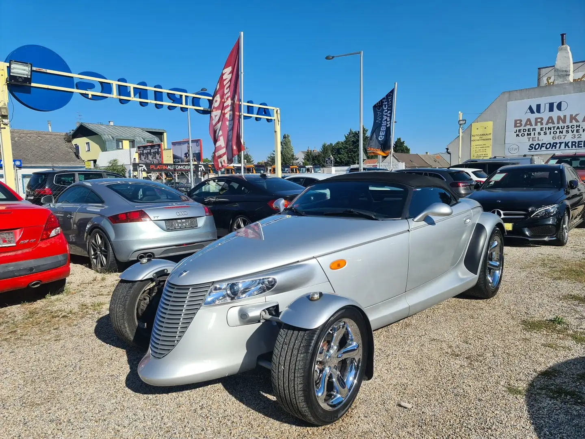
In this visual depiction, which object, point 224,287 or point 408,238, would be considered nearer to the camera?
point 224,287

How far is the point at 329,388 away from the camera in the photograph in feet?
8.16

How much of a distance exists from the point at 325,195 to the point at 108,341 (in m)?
2.36

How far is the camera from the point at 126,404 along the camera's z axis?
267cm

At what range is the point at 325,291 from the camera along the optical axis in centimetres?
268

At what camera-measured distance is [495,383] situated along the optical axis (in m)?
2.81

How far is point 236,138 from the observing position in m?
12.2

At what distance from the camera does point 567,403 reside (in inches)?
99.9

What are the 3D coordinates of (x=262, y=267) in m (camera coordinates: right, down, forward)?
(-0.19, 0.30, 2.57)

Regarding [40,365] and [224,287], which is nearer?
[224,287]

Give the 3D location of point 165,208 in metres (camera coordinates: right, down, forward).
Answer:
(-1.79, -0.15, 5.77)

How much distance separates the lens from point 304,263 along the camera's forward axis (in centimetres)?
265

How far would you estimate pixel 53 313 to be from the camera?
4395 mm

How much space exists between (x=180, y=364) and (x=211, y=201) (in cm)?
636

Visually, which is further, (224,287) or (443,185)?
(443,185)

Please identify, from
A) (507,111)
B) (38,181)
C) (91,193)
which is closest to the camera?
(91,193)

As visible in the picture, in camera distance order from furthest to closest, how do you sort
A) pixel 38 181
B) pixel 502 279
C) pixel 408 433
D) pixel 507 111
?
pixel 507 111, pixel 38 181, pixel 502 279, pixel 408 433

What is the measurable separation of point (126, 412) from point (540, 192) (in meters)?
7.45

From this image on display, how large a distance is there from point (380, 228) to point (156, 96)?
620 inches

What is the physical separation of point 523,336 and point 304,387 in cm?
235

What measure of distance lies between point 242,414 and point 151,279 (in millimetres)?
1344

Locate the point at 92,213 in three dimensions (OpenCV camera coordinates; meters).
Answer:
(-2.93, -0.09, 6.02)

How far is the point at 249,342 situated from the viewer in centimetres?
247
